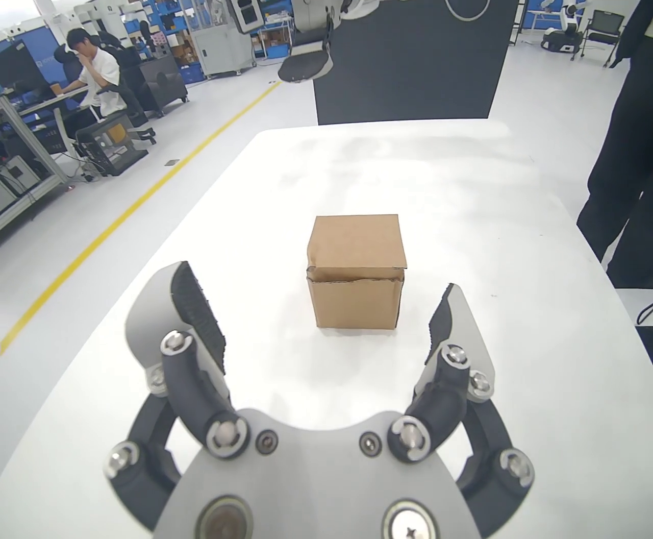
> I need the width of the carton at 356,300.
Around 7.6 centimeters across.
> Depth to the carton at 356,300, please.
Roughly 21.7 centimeters.
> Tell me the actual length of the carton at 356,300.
11.1 centimeters or so.
